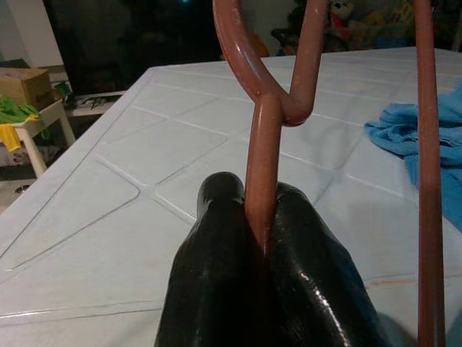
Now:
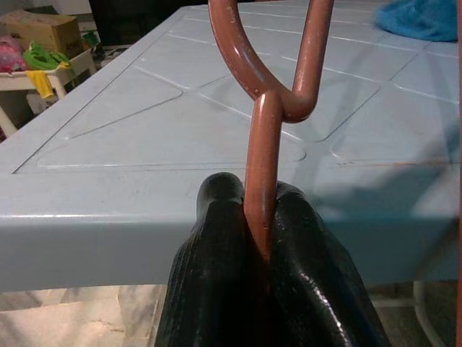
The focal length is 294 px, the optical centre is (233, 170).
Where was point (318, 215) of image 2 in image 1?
on the gripper
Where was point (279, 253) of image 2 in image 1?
on the gripper
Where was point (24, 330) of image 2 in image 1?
out of view
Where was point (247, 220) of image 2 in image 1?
on the gripper
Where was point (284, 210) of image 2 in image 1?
on the gripper
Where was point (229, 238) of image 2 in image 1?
on the gripper
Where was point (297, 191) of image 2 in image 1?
on the gripper
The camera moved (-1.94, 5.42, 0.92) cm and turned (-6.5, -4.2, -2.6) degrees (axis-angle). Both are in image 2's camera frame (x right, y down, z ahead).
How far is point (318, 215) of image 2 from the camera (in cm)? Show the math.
Match in image 1: it moves with the camera, so can't triangulate
Estimated depth ≈ 7.1 cm
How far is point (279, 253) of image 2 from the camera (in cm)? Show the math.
Match in image 1: it moves with the camera, so can't triangulate
Estimated depth ≈ 6.3 cm
